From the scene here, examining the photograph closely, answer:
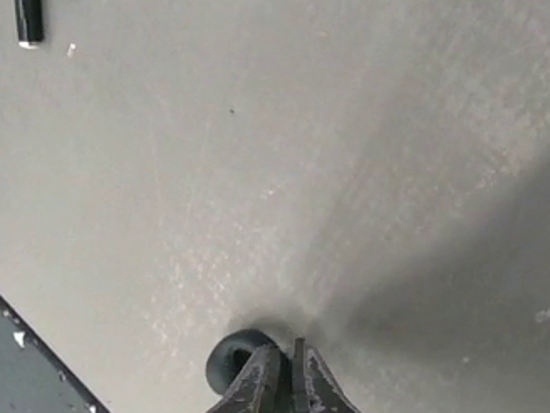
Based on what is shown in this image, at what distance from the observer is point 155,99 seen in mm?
169

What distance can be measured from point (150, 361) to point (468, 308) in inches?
4.11

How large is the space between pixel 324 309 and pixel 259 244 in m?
0.02

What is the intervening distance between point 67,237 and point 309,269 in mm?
88

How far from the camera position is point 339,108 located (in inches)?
5.49

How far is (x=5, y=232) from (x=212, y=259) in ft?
0.30

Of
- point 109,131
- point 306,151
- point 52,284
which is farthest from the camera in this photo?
point 52,284

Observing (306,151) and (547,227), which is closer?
(547,227)

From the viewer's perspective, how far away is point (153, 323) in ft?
0.63

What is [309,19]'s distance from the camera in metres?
0.14

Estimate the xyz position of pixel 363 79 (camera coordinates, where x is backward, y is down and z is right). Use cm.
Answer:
(-13.5, -2.5, 1.8)

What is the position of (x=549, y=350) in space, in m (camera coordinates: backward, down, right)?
(-0.124, 0.028, 0.054)

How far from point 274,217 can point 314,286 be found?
1.9 centimetres

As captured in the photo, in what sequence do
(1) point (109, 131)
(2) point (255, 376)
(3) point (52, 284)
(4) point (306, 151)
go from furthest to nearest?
(3) point (52, 284), (1) point (109, 131), (4) point (306, 151), (2) point (255, 376)

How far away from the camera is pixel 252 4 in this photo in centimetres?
14.6

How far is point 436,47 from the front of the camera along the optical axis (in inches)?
4.90

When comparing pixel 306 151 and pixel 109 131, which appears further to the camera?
pixel 109 131

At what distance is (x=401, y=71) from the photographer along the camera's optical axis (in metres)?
0.13

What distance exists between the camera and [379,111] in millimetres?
134

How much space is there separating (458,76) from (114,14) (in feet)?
0.30

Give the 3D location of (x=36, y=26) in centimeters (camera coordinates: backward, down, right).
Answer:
(-18.5, -4.8, -6.4)

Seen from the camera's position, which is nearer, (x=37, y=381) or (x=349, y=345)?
(x=349, y=345)

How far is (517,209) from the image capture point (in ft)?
0.40
